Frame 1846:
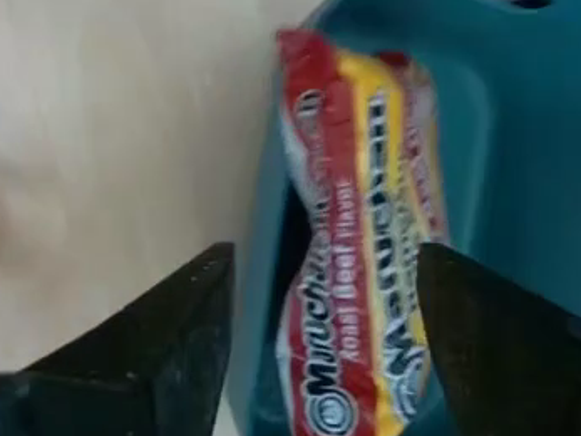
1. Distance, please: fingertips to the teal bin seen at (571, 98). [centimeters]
18
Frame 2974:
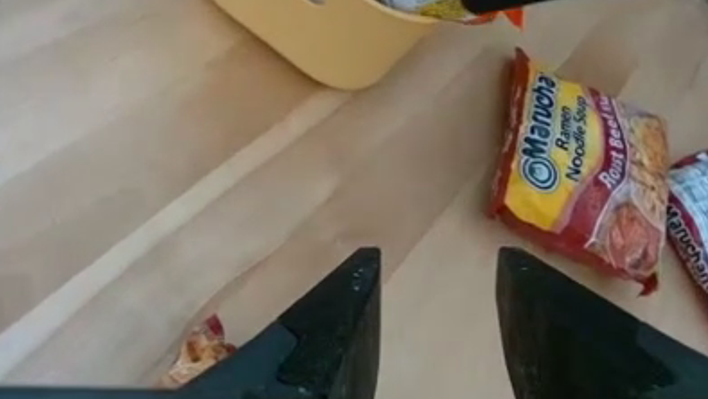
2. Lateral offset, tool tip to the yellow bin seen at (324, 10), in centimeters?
left 4
